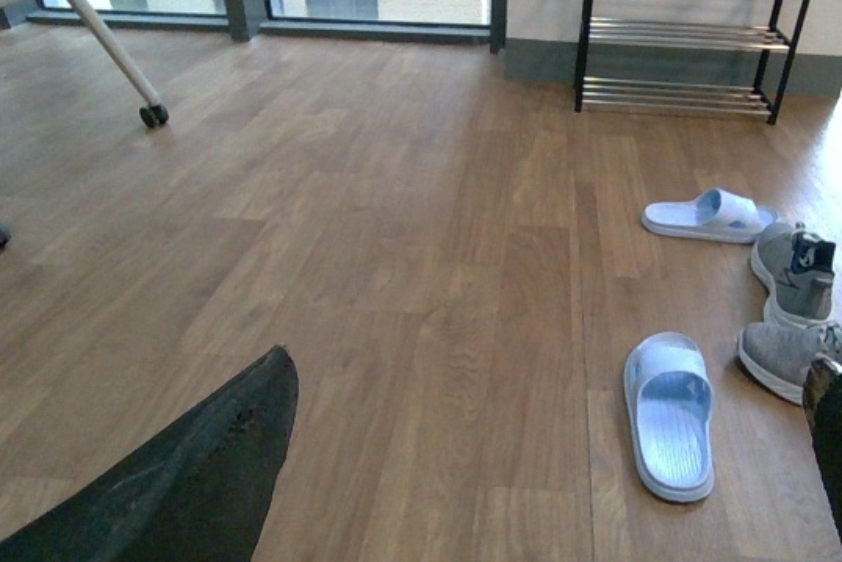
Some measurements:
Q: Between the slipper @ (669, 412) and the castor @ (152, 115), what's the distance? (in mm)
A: 1363 mm
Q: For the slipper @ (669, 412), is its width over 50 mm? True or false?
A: True
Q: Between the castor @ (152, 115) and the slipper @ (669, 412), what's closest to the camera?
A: The slipper
